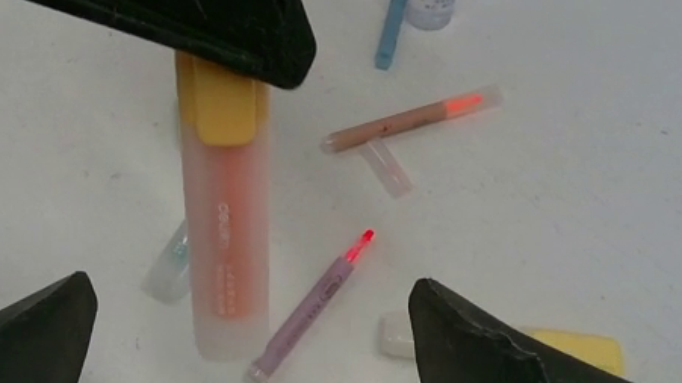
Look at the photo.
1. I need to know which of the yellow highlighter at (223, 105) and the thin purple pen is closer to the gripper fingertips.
the yellow highlighter
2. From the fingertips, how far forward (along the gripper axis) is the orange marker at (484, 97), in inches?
8.9in
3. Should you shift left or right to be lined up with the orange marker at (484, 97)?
right
